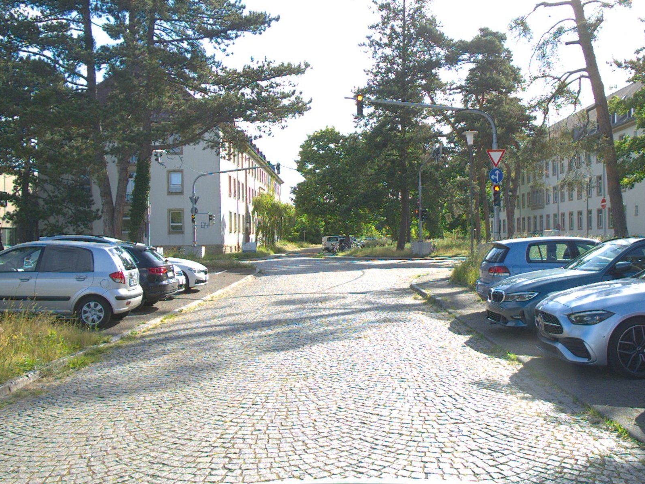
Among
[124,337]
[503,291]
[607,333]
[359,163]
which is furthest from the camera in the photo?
[359,163]

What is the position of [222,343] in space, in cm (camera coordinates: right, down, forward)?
(-148, 143, 973)

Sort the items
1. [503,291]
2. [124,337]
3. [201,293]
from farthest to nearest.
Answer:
[201,293], [124,337], [503,291]

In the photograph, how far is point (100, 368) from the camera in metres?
8.50

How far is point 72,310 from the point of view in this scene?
11.9 m

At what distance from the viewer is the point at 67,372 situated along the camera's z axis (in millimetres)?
8331

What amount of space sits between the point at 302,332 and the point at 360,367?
308cm

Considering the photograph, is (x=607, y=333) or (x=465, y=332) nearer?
(x=607, y=333)

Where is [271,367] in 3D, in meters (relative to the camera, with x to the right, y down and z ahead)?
(-0.61, 1.43, 7.82)

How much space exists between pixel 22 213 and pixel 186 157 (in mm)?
14850

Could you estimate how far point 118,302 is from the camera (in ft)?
39.0

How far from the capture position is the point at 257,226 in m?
79.9

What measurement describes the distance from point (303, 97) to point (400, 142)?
77.6 ft

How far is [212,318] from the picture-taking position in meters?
13.2

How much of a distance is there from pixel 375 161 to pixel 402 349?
45.3 m

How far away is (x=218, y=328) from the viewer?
11.5 m

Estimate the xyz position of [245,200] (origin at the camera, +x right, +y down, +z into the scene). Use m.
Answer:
(-9.03, -4.62, 76.80)

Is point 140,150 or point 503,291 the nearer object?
point 503,291

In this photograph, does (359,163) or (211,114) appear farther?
(359,163)

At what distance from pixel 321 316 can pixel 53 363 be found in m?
5.68

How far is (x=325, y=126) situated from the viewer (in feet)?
232

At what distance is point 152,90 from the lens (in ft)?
101

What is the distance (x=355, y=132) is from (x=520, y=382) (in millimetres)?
51228
